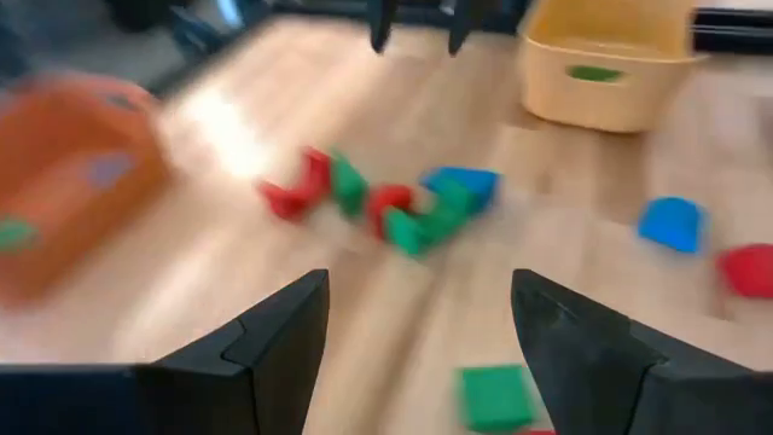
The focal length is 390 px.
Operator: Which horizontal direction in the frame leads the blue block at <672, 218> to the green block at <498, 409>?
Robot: Left
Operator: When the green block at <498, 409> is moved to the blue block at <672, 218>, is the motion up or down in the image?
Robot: Up
